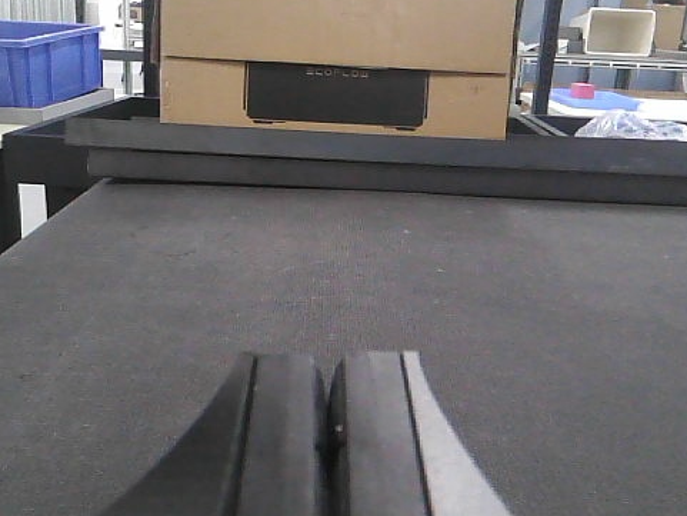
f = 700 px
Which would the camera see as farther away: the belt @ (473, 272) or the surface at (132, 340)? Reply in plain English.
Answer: Of the belt @ (473, 272) and the surface at (132, 340), the more distant from the viewpoint is the belt @ (473, 272).
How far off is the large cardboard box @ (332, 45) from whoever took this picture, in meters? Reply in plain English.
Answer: The estimated depth of the large cardboard box @ (332, 45) from the camera is 0.872 m.
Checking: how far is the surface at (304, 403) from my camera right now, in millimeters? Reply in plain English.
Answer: In this image, the depth of the surface at (304, 403) is roughly 96 mm.
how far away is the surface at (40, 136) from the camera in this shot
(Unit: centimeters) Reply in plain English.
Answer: In camera coordinates, the surface at (40, 136) has a depth of 97.7 cm.
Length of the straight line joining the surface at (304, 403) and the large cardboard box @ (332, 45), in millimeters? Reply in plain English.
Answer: A straight line from the surface at (304, 403) to the large cardboard box @ (332, 45) would be 827 mm long.
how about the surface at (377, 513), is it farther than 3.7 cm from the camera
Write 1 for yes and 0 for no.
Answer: 1
